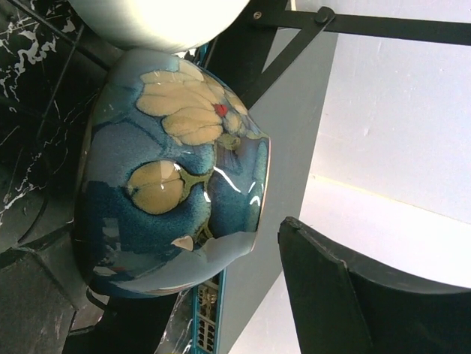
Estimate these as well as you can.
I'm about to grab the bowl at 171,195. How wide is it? 70 mm
